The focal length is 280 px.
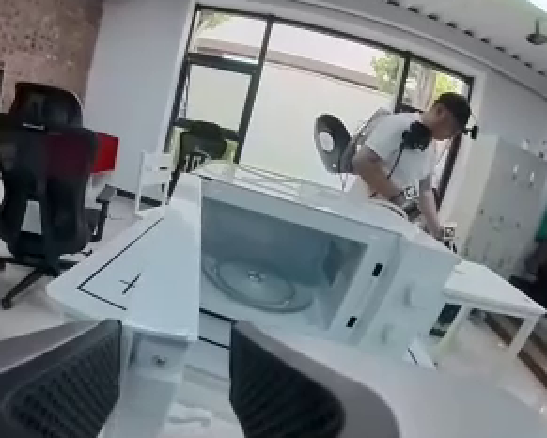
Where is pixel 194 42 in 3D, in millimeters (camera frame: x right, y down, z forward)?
(-876, -2216, 3053)

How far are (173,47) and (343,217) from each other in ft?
10.907

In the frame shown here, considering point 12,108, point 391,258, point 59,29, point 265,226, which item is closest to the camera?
point 391,258

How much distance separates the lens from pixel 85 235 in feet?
3.909

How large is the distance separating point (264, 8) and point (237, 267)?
336.8 cm

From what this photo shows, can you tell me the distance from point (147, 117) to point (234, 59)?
130.0cm

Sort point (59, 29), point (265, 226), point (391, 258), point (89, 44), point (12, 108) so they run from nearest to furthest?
point (391, 258)
point (265, 226)
point (12, 108)
point (59, 29)
point (89, 44)

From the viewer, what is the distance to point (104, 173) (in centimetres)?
298.7

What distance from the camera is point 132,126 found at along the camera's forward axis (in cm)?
306.6

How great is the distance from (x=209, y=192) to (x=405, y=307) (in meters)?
0.377

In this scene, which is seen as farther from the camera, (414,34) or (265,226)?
(414,34)

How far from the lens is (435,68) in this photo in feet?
10.873

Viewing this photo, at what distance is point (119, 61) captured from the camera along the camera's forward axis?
2.799 meters

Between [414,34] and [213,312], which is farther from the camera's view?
[414,34]

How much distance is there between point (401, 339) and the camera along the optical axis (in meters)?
0.500

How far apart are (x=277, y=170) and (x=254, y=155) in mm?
346

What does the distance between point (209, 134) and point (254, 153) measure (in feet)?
2.250

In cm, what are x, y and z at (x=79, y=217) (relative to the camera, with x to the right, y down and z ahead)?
(-90.0, 0.9, 112.9)

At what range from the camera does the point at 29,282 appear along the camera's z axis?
1.164 m

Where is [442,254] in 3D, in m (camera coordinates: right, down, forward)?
(0.277, 0.060, 0.464)

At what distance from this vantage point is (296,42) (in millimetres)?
3167

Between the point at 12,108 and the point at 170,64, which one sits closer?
the point at 12,108

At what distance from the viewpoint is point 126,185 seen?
128.98 inches
